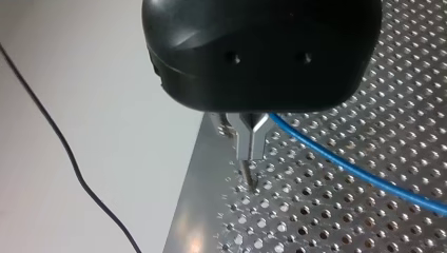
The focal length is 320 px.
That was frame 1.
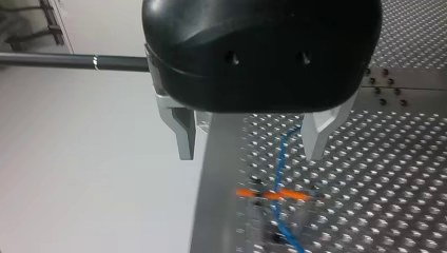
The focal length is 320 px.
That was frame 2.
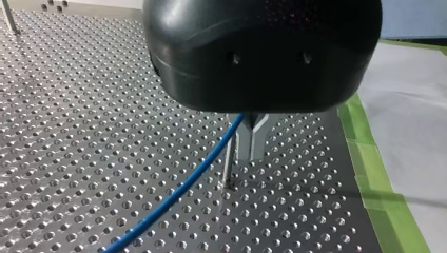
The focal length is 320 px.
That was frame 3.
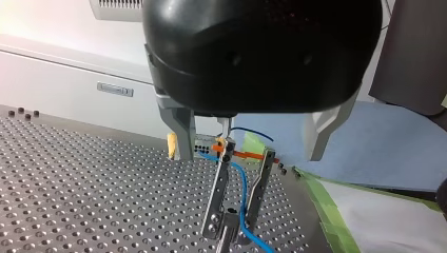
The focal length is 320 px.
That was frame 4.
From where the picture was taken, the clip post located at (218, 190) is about 19.0 cm away.
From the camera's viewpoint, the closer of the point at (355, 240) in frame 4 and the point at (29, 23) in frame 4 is the point at (355, 240) in frame 4.
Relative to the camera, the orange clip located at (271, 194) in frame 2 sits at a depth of 35.9 cm.
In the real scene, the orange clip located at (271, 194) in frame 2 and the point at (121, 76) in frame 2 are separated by 149.3 cm, point to point.
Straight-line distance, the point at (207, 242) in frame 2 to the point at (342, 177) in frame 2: 17.5 cm.
